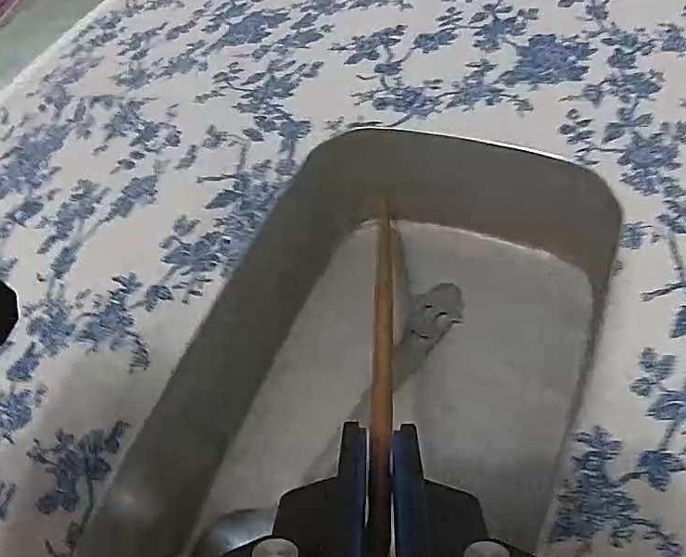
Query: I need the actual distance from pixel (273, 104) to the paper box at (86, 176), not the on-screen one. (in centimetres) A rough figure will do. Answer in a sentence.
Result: I don't see the paper box anywhere in the frame.
